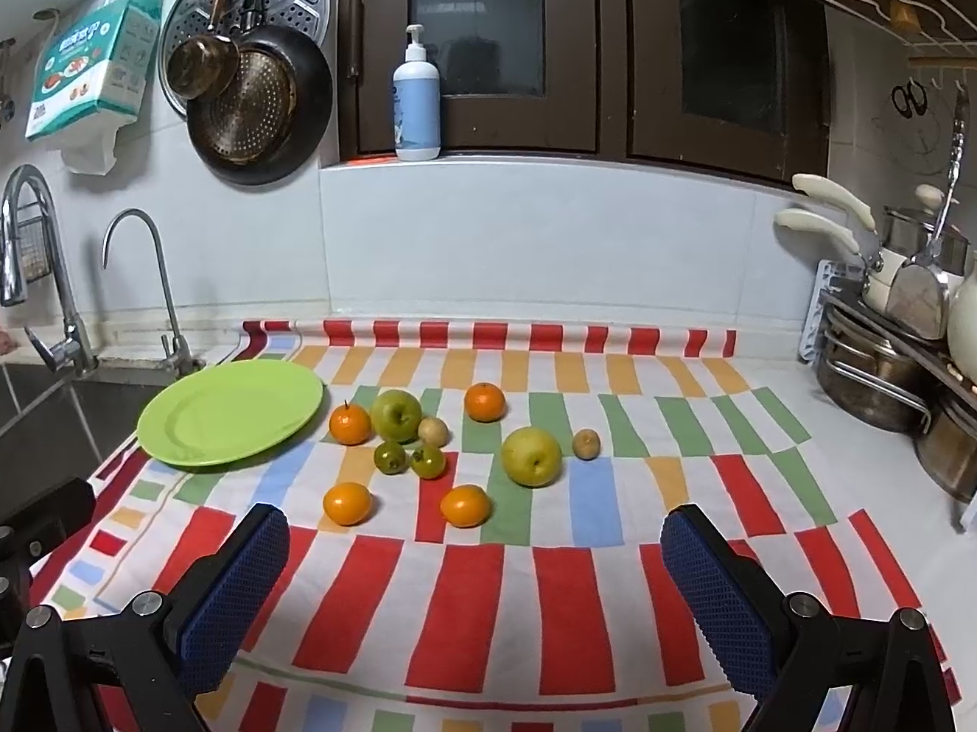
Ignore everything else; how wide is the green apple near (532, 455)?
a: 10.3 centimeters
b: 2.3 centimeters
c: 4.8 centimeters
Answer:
c: 4.8 centimeters
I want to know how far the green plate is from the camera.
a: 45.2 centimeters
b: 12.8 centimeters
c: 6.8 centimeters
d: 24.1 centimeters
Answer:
a: 45.2 centimeters
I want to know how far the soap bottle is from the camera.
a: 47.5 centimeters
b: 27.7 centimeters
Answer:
a: 47.5 centimeters
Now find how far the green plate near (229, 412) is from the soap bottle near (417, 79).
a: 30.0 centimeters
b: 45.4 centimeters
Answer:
b: 45.4 centimeters
